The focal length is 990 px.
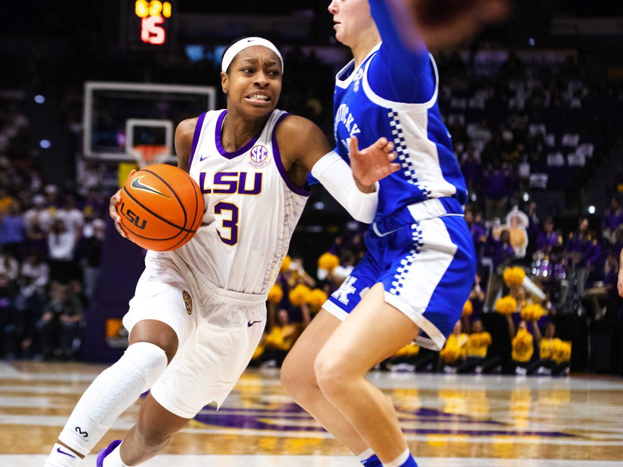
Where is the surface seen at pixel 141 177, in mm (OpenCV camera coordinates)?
(-680, -224, 3960)

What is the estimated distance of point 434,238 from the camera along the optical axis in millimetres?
3487

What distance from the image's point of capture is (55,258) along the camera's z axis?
16.0 m

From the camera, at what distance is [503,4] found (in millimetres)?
1163

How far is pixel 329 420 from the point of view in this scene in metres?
3.79

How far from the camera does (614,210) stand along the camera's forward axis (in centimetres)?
1571

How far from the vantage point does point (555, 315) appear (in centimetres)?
1471

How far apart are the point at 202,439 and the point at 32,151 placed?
56.0 feet

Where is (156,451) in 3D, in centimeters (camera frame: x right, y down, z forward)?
(-62, 87, 399)

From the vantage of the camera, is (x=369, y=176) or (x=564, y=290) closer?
(x=369, y=176)

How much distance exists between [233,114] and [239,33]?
76.5 feet

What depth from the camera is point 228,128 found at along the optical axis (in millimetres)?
4172

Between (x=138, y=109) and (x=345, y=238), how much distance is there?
578 cm

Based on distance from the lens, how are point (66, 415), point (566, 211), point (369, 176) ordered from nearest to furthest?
point (369, 176) → point (66, 415) → point (566, 211)

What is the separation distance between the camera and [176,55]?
2201cm

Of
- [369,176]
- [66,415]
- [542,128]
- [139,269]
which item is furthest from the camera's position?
[542,128]

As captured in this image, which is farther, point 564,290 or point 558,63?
point 558,63

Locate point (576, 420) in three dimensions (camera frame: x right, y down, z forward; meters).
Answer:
(2.24, 1.58, 8.60)

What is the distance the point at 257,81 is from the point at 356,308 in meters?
1.09

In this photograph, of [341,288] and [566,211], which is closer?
[341,288]

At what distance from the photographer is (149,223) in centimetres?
382

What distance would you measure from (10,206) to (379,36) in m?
14.3

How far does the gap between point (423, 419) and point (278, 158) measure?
4.59 meters
